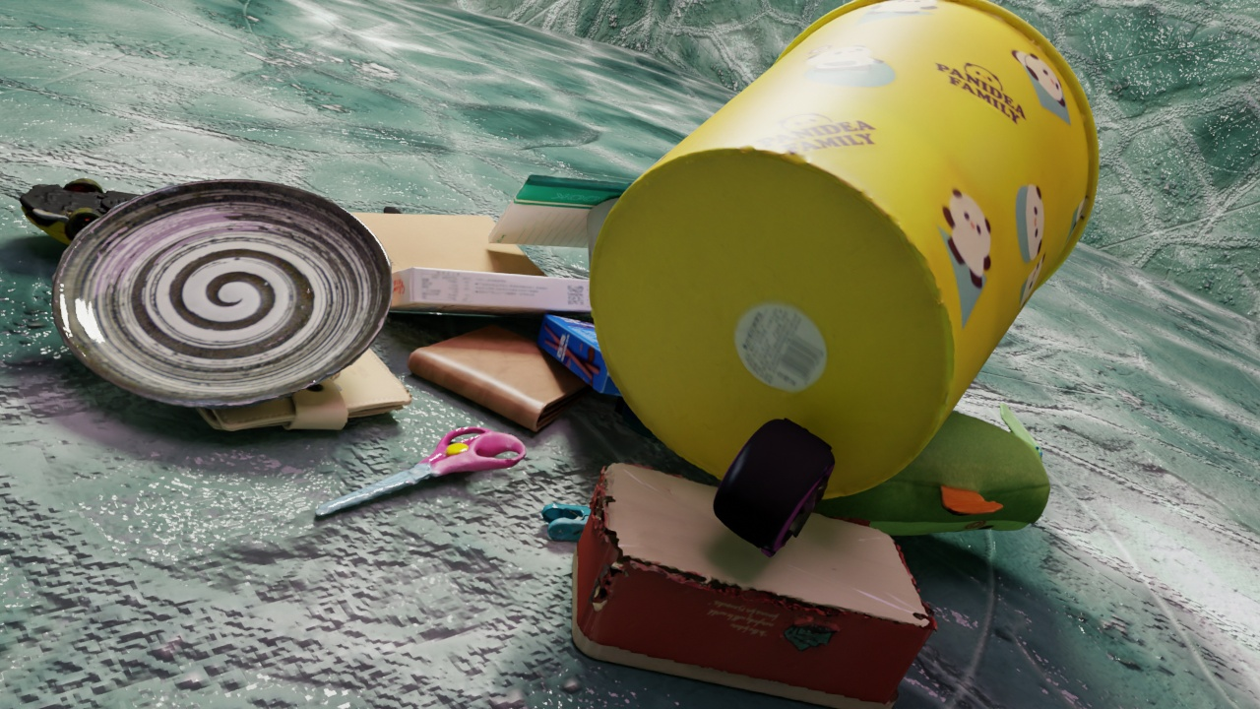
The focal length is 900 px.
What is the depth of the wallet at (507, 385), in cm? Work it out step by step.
Endpoints: (418, 348), (558, 415)
Physical size ≈ 10.9 cm
Size in the image = √((558 − 418)² + (415 − 348)²) = 155 px
Distance from the camera = focal length × physical size / size in the image = 900 × 10.9 / 155 = 63.3 cm
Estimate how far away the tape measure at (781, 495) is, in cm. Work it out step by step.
Endpoints: (809, 431), (738, 536)
Physical size ≈ 5.7 cm
Size in the image = √((809 − 738)² + (536 − 431)²) = 127 px
Distance from the camera = focal length × physical size / size in the image = 900 × 5.7 / 127 = 40.4 cm
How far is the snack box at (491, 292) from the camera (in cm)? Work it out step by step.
Endpoints: (392, 288), (589, 293)
Physical size ≈ 14.9 cm
Size in the image = √((589 − 392)² + (293 − 288)²) = 197 px
Distance from the camera = focal length × physical size / size in the image = 900 × 14.9 / 197 = 68.1 cm
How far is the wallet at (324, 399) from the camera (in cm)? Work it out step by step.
Endpoints: (217, 429), (390, 370)
Physical size ≈ 10.7 cm
Size in the image = √((390 − 217)² + (429 − 370)²) = 183 px
Distance from the camera = focal length × physical size / size in the image = 900 × 10.7 / 183 = 52.6 cm
